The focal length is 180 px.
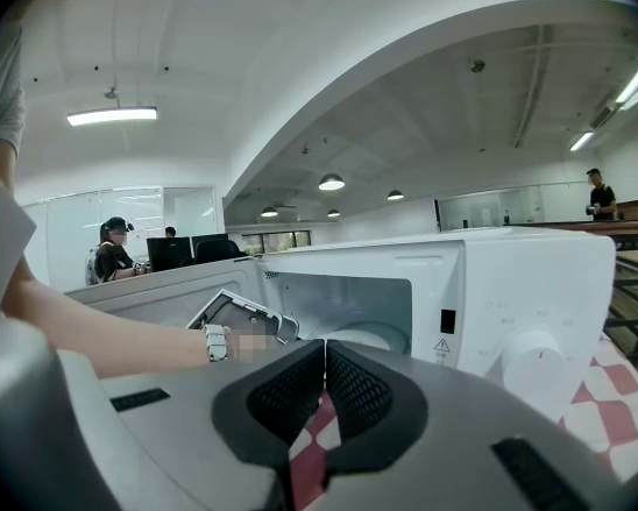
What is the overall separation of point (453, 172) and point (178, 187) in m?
6.350

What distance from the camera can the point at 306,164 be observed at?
412.0cm

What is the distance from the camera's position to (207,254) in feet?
3.644

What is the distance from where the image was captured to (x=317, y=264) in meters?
0.223

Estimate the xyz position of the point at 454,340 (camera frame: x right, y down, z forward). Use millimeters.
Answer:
(114, 72, 116)

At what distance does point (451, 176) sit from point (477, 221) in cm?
154.2

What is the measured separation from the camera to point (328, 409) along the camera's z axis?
0.736 feet

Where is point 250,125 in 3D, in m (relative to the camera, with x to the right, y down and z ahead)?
(-0.921, -1.732, 1.962)

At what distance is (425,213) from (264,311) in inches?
216.08

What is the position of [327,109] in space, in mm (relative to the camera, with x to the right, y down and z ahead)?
(59, -1194, 1201)

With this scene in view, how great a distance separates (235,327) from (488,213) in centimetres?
612.6

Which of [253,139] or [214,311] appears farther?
[253,139]

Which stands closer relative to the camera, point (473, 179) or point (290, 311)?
point (290, 311)

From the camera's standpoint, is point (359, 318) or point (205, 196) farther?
point (205, 196)

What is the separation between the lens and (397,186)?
4.880 m

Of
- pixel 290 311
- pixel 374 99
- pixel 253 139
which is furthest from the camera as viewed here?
pixel 374 99

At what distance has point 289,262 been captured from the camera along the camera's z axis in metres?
0.266

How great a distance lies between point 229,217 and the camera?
461.0 centimetres

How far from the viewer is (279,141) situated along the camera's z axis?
1609mm

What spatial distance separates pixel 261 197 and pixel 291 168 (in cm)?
140.6

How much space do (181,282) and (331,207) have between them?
6.279 m

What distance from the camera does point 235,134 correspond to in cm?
238.4

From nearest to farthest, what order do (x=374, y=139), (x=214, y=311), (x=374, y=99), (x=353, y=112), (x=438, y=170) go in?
(x=214, y=311)
(x=374, y=99)
(x=353, y=112)
(x=374, y=139)
(x=438, y=170)
